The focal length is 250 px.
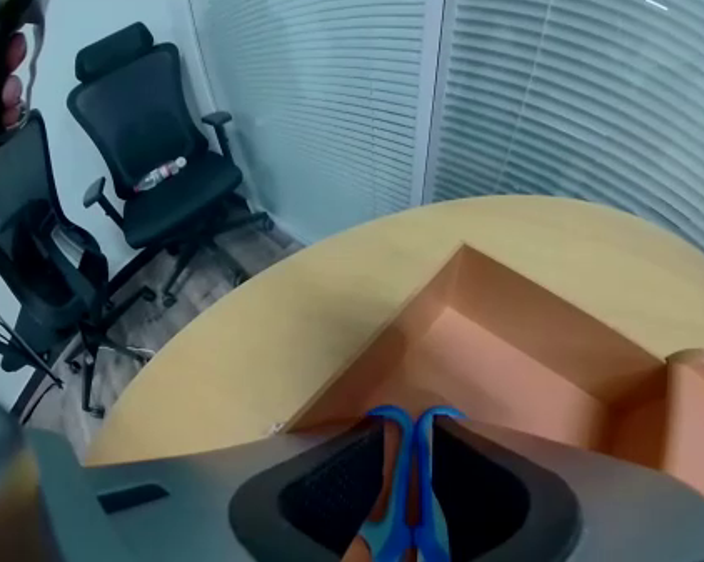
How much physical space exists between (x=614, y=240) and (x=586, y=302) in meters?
0.120

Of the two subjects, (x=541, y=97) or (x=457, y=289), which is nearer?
(x=457, y=289)

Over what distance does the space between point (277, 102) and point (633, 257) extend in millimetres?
978

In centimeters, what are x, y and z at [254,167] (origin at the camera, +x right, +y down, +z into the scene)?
(-48.0, -53.9, 116.5)

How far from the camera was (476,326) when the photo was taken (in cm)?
14.9

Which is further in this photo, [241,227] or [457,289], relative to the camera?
[241,227]

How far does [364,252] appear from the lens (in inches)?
7.95

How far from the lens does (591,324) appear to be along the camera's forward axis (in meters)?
0.081

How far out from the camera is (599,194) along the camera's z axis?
0.943 feet

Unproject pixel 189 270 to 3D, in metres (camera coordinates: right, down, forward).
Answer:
(-0.827, -0.056, 1.220)

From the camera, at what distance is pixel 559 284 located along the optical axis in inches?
6.29

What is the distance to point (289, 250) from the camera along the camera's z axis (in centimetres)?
127.7

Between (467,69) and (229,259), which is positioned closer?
(467,69)

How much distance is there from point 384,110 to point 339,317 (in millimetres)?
550

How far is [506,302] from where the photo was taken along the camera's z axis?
0.119 m

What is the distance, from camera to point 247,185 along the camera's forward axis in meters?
1.352

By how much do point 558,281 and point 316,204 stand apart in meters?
0.944

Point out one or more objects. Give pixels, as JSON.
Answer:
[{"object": "blue-handled scissors", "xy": [409, 489]}]
